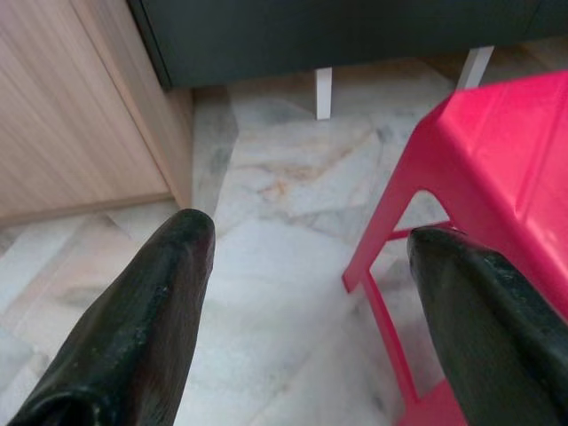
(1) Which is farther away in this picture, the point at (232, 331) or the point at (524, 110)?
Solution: The point at (232, 331).
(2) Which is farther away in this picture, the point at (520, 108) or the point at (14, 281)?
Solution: The point at (14, 281).
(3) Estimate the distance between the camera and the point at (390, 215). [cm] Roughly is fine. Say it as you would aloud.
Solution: Forty-six centimetres.
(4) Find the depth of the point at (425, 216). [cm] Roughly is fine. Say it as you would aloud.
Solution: Seventy-five centimetres.
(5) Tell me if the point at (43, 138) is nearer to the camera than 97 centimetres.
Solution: Yes.
